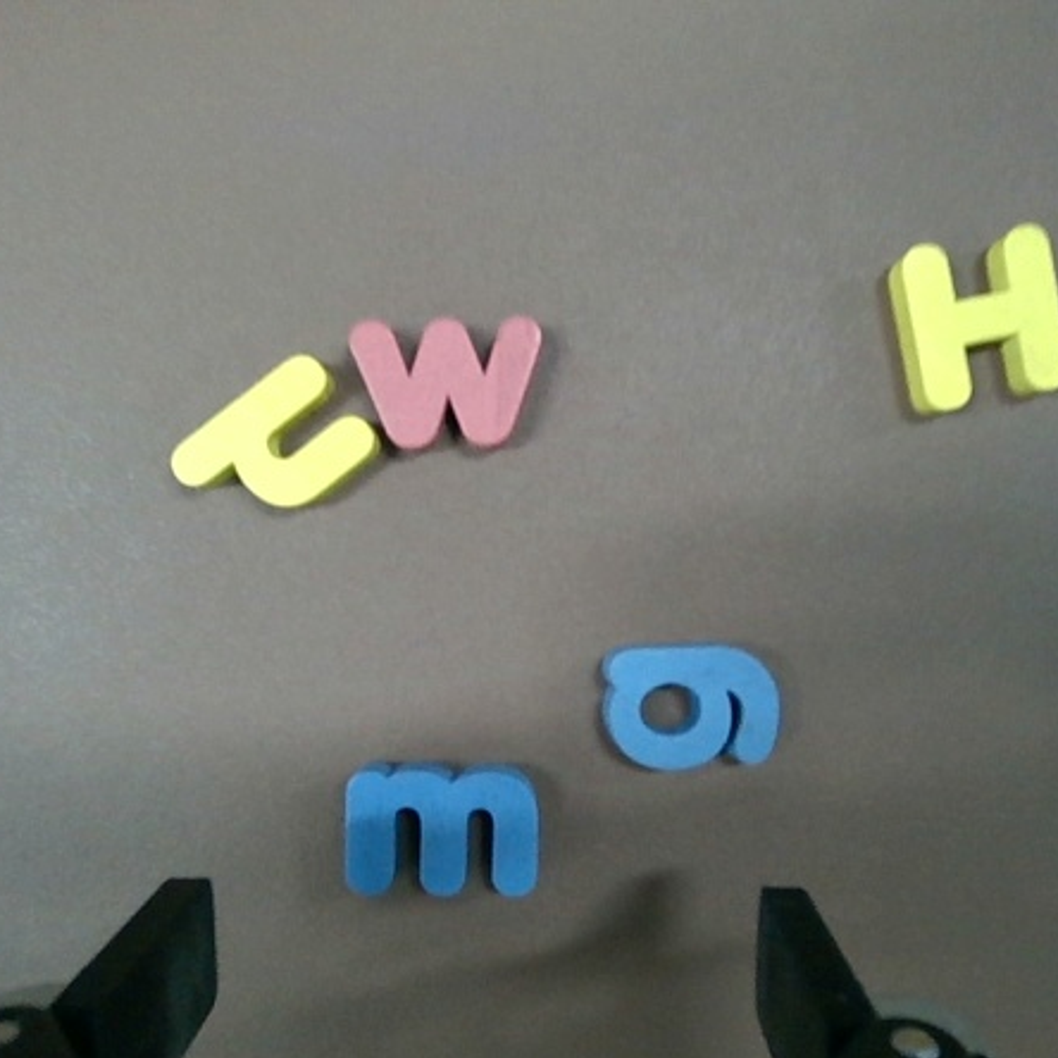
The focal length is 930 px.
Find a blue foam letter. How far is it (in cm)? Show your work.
Position in the image: (732, 689)
Opposite edges: (604, 708), (778, 708)
Size in the image = 778 - 604 = 174 px
Real size ~ 3.3 cm
Depth = focal length * real size / size in the image = 930 * 3.3 / 174 = 17.6 cm
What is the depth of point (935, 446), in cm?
18.5
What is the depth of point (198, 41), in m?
0.177
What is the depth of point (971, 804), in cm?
18.7
